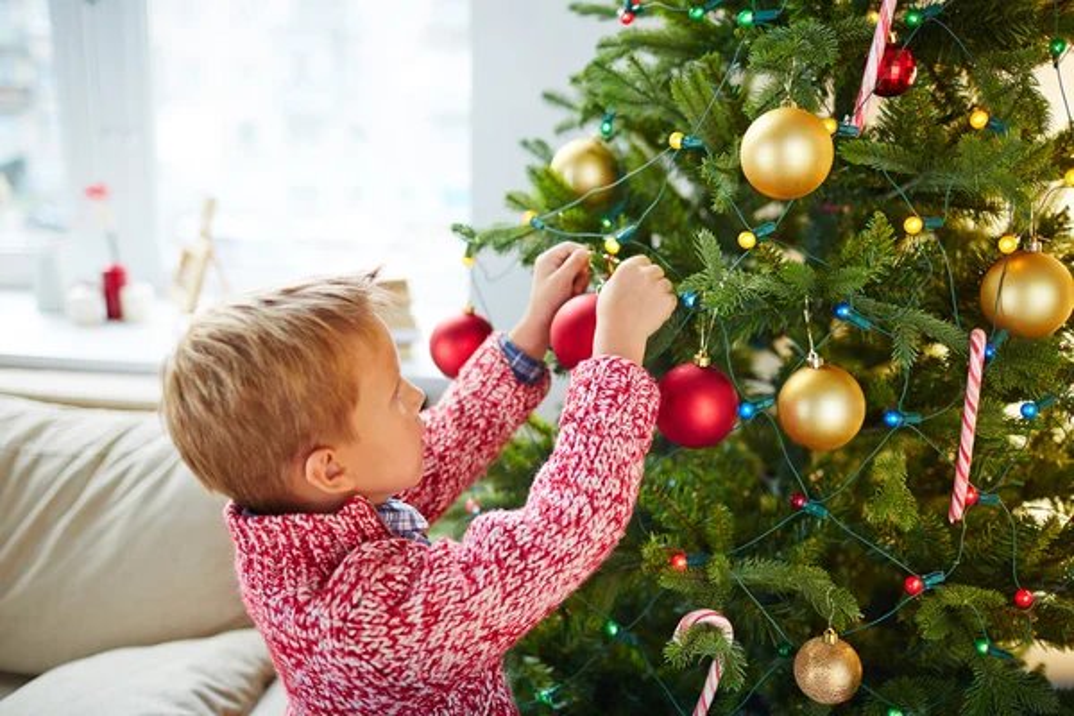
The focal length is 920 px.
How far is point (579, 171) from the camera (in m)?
1.127
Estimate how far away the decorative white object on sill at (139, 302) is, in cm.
201.8
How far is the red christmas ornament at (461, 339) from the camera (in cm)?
113.5
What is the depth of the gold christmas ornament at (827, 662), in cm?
95.5
